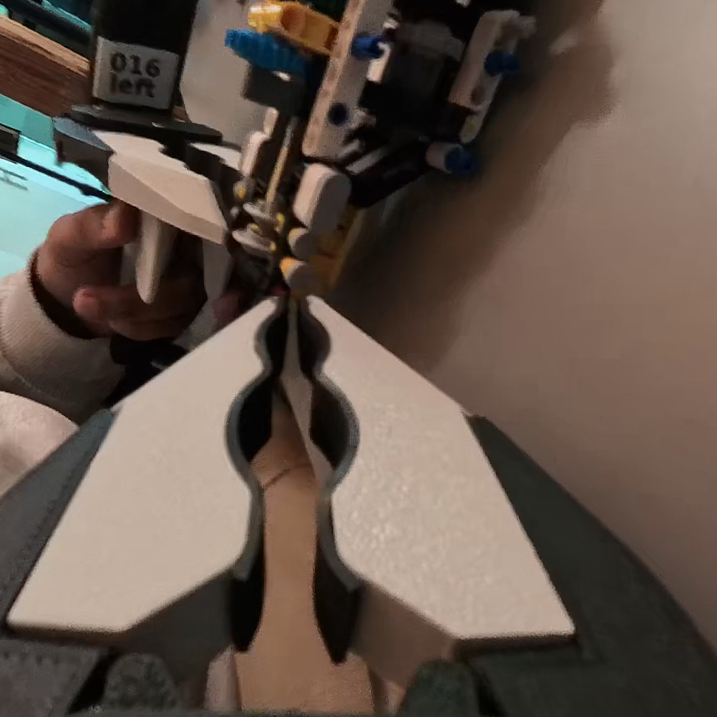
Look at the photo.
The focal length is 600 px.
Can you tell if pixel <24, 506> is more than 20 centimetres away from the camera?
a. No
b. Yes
a
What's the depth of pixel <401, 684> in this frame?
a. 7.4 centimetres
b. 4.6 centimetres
a
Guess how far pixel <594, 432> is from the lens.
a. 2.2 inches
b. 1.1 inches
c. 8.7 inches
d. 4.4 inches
d
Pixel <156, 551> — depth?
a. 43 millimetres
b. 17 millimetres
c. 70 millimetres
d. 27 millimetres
c
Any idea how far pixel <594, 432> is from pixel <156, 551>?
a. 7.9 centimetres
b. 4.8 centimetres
a
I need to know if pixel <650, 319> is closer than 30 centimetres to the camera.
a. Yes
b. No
a
